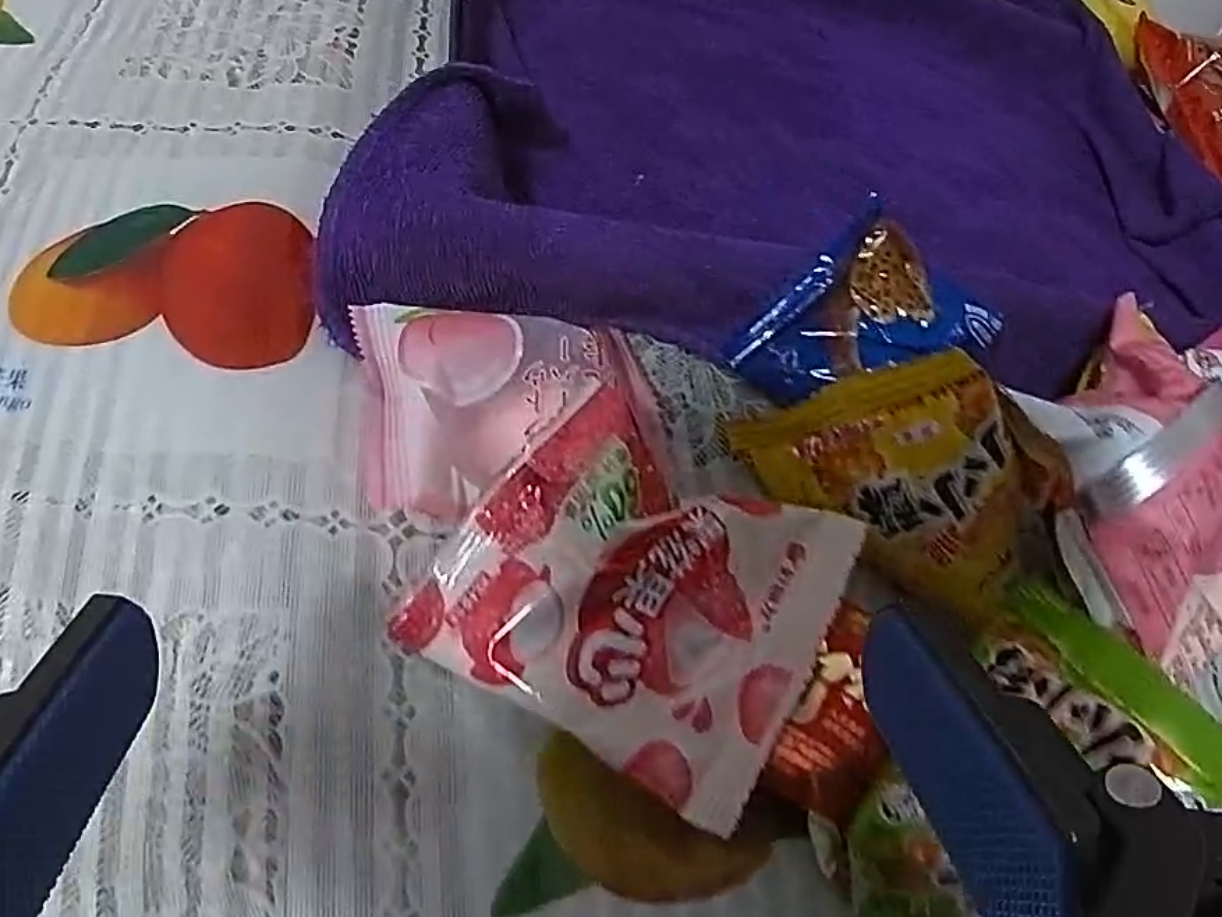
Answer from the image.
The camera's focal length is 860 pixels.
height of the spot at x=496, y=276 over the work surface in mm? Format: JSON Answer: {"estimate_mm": 22}
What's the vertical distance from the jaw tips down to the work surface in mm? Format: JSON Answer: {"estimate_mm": 41}
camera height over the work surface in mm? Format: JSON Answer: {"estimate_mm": 166}
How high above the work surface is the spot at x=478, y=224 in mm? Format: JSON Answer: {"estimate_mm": 32}
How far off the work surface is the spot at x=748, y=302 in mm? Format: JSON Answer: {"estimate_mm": 29}
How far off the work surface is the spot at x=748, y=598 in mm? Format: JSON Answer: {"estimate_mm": 20}
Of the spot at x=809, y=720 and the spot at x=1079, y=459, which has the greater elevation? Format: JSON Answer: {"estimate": "spot at x=1079, y=459"}
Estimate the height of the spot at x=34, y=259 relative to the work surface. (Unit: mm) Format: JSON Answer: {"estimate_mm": 0}
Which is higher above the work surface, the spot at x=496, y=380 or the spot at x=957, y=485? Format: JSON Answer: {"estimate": "spot at x=957, y=485"}
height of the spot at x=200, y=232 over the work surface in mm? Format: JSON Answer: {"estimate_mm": 0}
